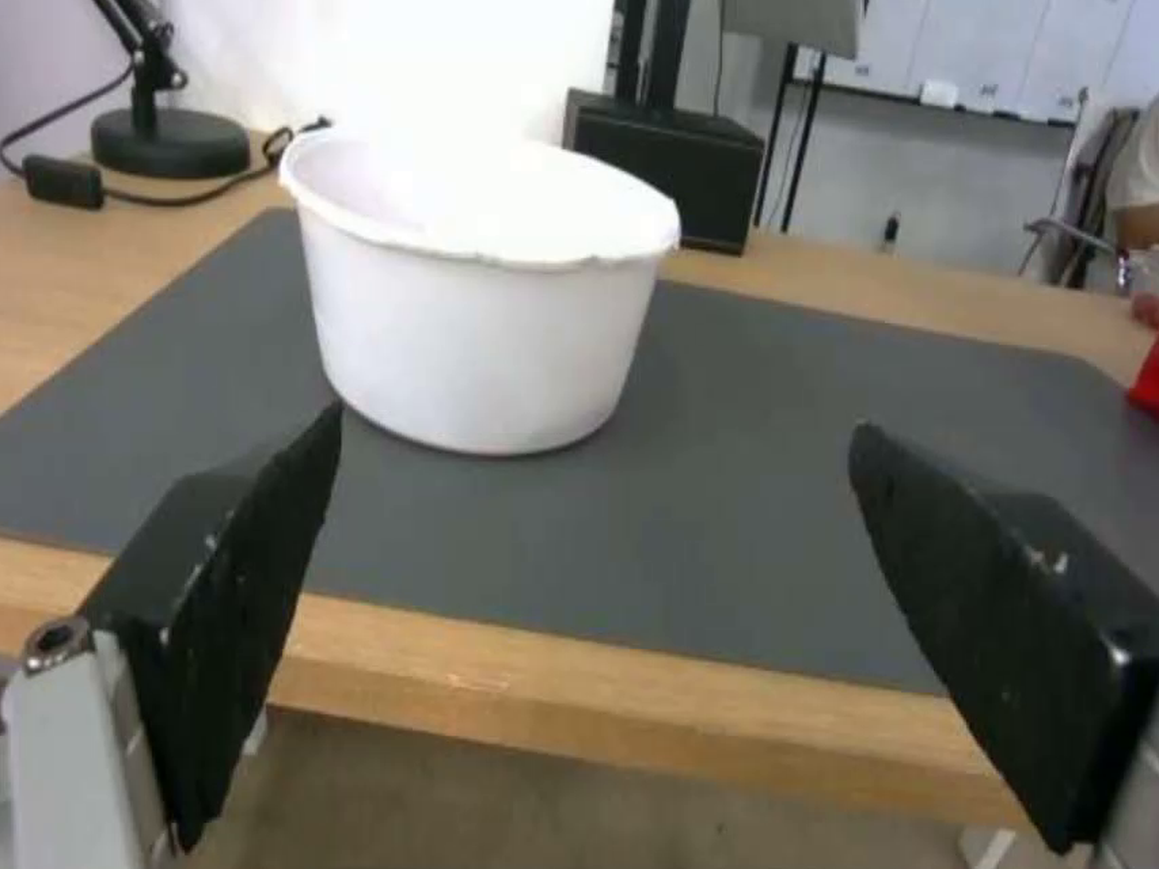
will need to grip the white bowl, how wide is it 0.188m
